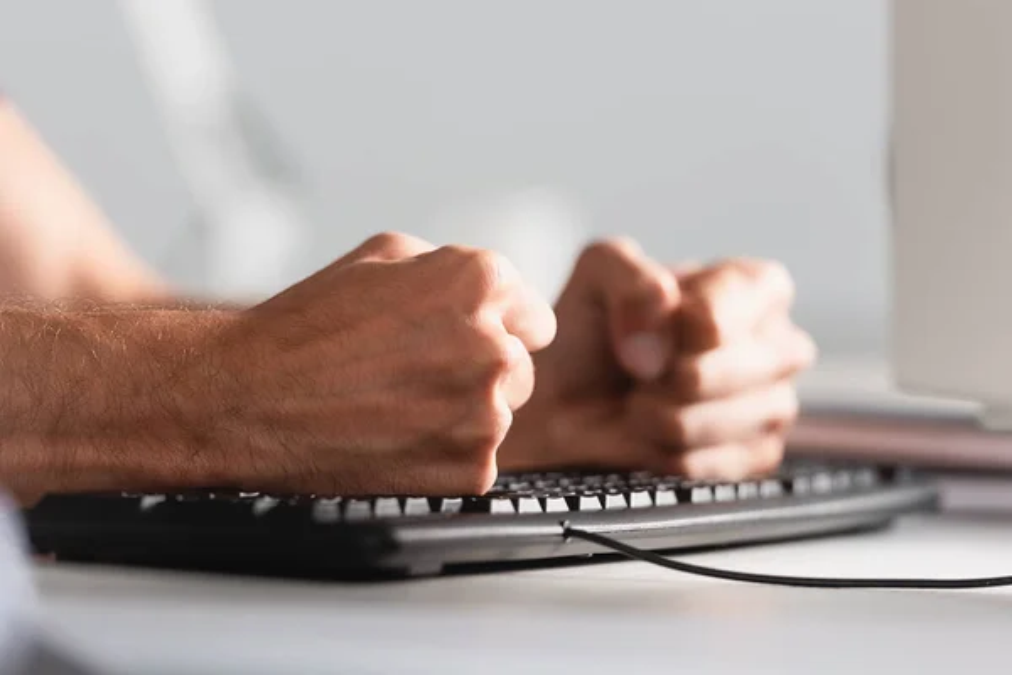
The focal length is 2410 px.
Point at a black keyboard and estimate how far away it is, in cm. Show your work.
Position in the image: (464, 518)
Endpoints: (32, 539), (930, 498)
Apparent size = √((930 - 32)² + (539 - 498)²) = 899 px
Actual size ≈ 31.0 cm
Distance = focal length × actual size / apparent size = 2410 × 31.0 / 899 = 83.1 cm
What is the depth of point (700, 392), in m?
1.095
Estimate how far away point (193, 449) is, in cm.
88.0
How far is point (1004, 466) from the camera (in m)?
1.199
